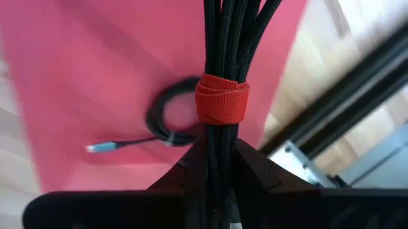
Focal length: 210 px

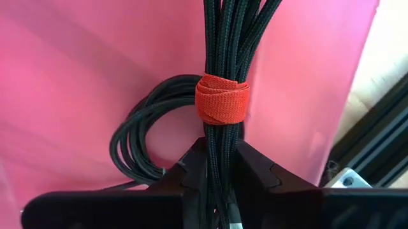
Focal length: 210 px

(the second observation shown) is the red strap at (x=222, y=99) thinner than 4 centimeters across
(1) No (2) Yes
(2)
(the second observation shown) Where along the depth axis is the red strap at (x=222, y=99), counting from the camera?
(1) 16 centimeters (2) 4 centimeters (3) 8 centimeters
(3)
